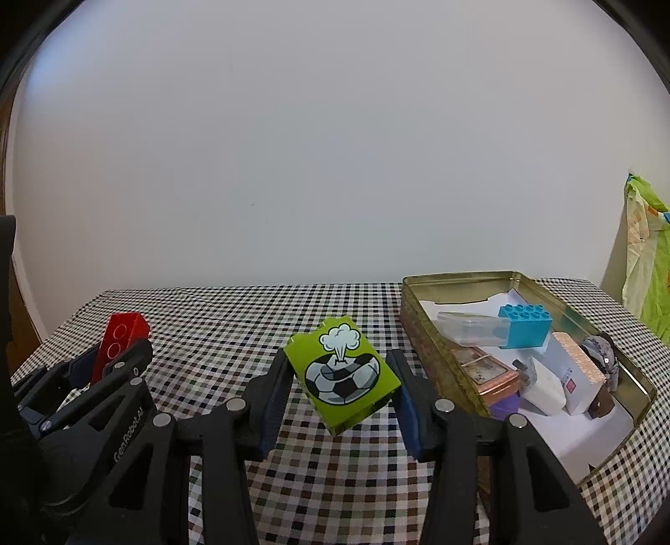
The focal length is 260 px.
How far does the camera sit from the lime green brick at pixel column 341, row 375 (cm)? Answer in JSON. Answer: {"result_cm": 9.9}
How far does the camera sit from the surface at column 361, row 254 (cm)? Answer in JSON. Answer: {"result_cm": 47.6}
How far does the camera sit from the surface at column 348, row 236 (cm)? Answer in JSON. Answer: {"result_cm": 46.6}
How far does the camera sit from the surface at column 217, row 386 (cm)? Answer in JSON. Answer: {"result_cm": 26.3}
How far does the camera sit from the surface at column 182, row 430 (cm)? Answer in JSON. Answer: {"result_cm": 6.4}
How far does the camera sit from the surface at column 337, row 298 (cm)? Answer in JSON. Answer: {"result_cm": 44.9}
